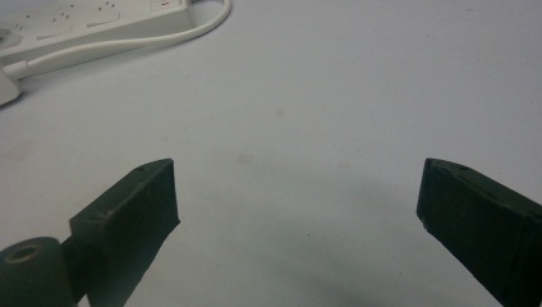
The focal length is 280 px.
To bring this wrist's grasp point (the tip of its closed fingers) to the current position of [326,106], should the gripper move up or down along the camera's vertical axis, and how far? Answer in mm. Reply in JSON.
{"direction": "up", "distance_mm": 38}

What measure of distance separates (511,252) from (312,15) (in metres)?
0.253

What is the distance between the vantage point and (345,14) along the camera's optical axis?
25.7cm

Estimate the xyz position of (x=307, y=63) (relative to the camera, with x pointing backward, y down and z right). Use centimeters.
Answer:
(-22.0, -7.1, 2.9)

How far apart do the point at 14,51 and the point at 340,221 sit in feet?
0.993

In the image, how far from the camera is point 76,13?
27.7cm

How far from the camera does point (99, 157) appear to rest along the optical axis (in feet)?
0.620

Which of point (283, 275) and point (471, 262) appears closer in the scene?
point (471, 262)

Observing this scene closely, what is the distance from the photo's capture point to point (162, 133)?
0.195m

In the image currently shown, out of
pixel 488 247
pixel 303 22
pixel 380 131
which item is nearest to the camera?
pixel 488 247

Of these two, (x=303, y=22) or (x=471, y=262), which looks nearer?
(x=471, y=262)

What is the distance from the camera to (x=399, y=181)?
0.489 ft

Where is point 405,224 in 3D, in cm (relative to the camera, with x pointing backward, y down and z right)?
(-13.5, 3.5, 6.6)

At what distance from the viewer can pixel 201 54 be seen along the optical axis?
0.818ft

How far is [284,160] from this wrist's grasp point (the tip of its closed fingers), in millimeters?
54

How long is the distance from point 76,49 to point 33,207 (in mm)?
147

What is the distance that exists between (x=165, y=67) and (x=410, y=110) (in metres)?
0.201

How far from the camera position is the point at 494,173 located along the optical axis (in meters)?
0.145

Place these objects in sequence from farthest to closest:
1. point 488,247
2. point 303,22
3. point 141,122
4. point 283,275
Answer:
point 303,22
point 141,122
point 283,275
point 488,247

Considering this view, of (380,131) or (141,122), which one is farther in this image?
(141,122)

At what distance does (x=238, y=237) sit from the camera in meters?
0.142

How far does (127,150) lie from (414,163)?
0.596 ft

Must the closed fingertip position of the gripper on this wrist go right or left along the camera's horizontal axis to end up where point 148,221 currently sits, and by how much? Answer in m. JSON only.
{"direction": "left", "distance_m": 0.043}

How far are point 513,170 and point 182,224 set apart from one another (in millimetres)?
177

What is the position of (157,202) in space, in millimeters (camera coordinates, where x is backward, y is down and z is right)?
(-81, 14, -33)

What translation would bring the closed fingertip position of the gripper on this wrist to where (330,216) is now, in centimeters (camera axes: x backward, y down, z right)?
(-3.0, 2.6, 2.2)

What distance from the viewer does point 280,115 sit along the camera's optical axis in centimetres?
18.9
